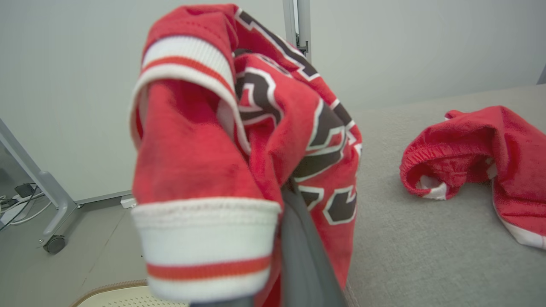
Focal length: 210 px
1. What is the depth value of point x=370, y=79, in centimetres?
74.0
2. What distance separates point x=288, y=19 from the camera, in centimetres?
61.2
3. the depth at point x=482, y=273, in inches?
6.9
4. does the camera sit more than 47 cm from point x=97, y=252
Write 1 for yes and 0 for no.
1
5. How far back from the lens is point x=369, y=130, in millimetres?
402
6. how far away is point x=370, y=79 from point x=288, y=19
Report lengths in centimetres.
35.9
